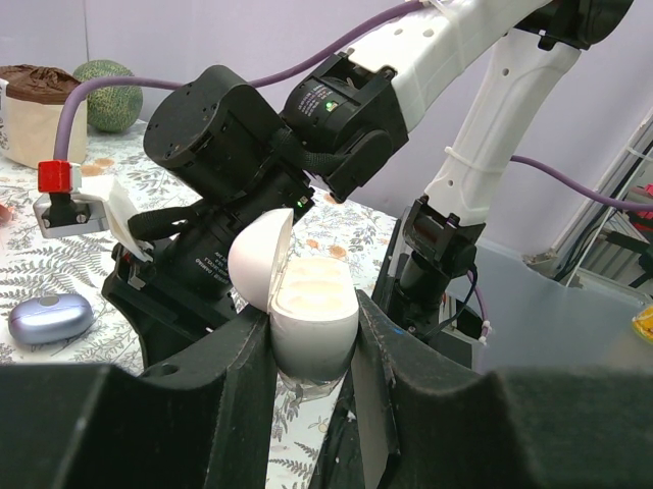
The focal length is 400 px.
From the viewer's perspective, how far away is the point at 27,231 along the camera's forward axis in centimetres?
46.3

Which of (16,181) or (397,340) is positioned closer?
(397,340)

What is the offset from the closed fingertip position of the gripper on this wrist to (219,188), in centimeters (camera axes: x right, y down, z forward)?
(-5.8, -5.4, 9.1)

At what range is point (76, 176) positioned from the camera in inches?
9.20

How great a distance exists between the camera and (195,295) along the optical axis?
0.884 ft

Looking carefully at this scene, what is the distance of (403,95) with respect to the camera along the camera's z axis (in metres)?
0.270

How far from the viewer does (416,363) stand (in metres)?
0.079

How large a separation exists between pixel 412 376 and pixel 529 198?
0.763 meters

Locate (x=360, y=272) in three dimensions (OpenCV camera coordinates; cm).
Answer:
(6.1, 3.5, 57.7)

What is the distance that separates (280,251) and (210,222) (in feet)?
0.518

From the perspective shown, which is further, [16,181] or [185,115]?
[16,181]

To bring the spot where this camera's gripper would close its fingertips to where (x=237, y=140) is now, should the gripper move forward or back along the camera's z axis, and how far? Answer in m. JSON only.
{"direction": "forward", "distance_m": 0.078}

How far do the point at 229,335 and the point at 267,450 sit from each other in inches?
1.59

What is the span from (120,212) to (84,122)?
1.474 ft

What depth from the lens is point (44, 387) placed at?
3.3cm

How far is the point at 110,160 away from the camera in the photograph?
2.149 ft

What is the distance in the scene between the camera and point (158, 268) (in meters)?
0.257

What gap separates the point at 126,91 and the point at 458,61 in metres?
0.605

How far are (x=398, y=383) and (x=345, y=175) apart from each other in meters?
0.219

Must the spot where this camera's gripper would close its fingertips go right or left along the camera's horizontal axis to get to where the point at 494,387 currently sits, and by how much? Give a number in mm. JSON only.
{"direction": "right", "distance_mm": 17}

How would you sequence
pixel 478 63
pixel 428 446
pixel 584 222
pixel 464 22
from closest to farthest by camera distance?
pixel 428 446, pixel 464 22, pixel 478 63, pixel 584 222

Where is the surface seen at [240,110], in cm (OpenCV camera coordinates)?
(-4.3, -7.6, 22.1)

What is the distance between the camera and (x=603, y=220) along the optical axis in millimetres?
666

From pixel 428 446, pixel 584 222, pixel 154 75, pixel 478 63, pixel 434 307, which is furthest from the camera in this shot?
pixel 154 75

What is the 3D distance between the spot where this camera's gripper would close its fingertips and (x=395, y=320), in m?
0.370

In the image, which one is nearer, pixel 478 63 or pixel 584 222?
pixel 478 63

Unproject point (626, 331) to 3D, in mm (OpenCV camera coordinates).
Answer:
(501, 136, 642)
